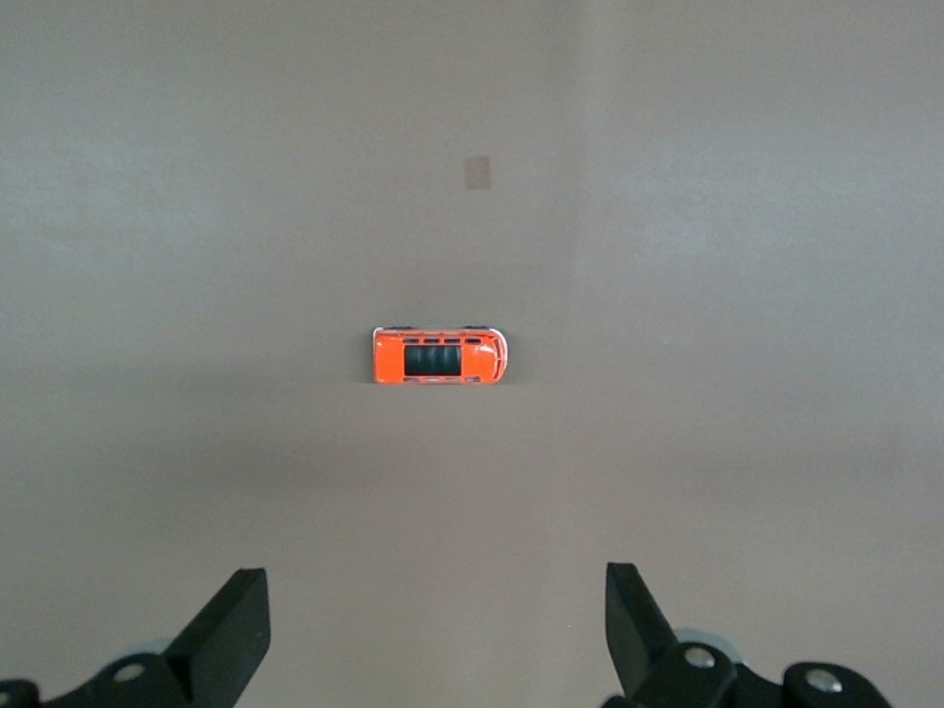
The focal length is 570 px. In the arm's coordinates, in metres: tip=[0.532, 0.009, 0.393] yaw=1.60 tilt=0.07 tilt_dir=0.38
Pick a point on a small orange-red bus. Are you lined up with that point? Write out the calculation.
Small orange-red bus: pixel (438, 359)
Spot straight below the gripper: (455, 370)
Gap right in the image ≈ -0.015 m
Gap up in the image ≈ 0.010 m
Image right, in the arm's axes = (cos(yaw), sin(yaw)) = (cos(1.60), sin(1.60)) = (-0.029, 1.000)
Image up, in the arm's axes = (-sin(yaw), cos(yaw)) = (-1.000, -0.029)
Move = gap right · image right + gap up · image up = -0.015 · (-0.029, 1.000) + 0.010 · (-1.000, -0.029) = (-0.010, -0.015) m
New position = tip + move = (0.532, 0.009) + (-0.010, -0.015) = (0.522, -0.006) m
Length of the move = √((-0.010)² + (-0.015)²) = 0.018 m
Lined up (within 0.02 m)? 0.018 < 0.02, so yes
